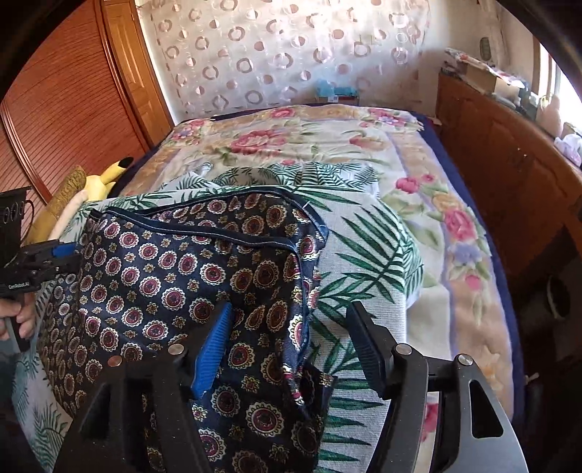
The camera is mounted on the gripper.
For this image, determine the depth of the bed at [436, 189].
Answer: From the viewpoint of this photo, the bed at [436, 189] is 55.9 cm away.
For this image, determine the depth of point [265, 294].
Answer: From the viewpoint of this photo, point [265, 294] is 12.9 cm away.
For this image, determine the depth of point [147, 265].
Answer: From the viewpoint of this photo, point [147, 265] is 15.8 cm away.
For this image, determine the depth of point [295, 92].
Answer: From the viewpoint of this photo, point [295, 92] is 150.0 cm away.
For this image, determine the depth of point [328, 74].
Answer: From the viewpoint of this photo, point [328, 74] is 133.0 cm away.
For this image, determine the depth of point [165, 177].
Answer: From the viewpoint of this photo, point [165, 177] is 78.4 cm away.
